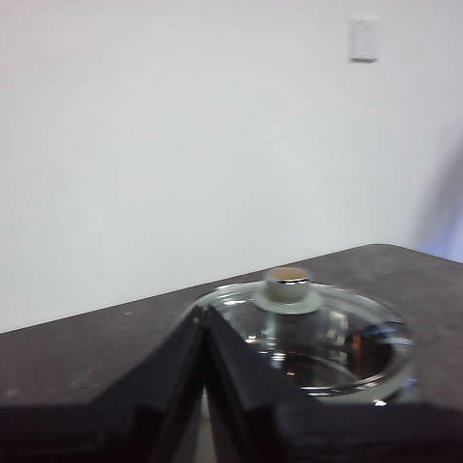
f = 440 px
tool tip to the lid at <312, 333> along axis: 323 mm
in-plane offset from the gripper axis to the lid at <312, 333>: right 127 mm / down 218 mm
